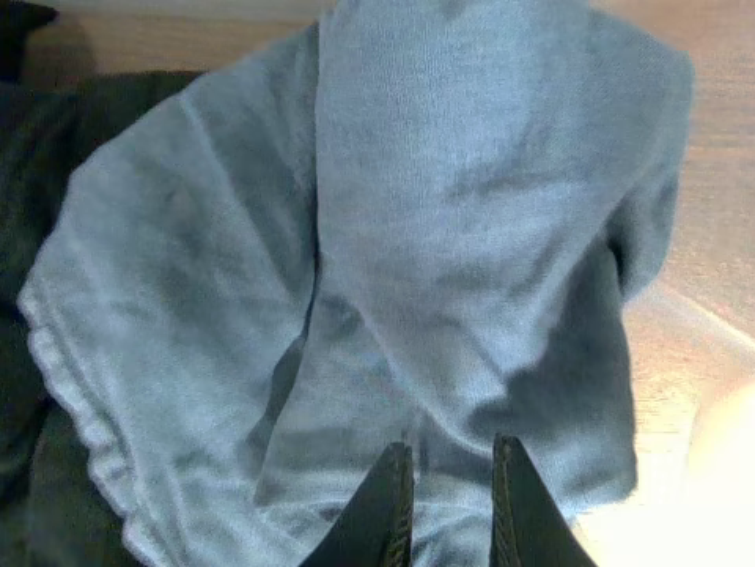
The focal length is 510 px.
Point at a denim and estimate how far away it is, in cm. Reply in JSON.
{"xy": [354, 246], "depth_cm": 12.9}
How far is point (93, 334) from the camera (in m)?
0.132
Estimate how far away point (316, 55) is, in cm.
12.6
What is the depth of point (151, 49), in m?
0.167
